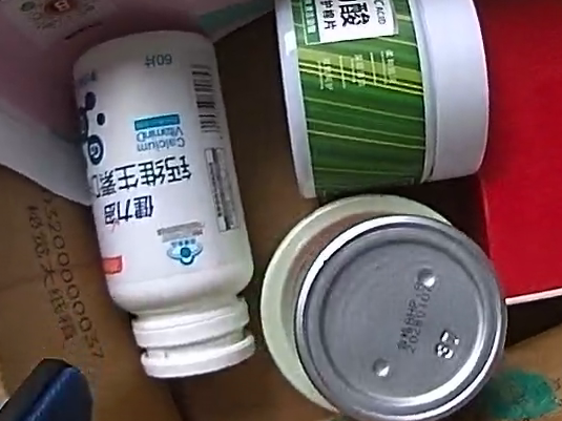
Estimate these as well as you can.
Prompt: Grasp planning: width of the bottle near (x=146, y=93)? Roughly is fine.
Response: Roughly 46 mm

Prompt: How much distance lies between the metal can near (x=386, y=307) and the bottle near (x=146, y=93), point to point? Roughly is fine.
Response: Roughly 94 mm

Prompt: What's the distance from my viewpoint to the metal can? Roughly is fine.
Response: Roughly 153 mm

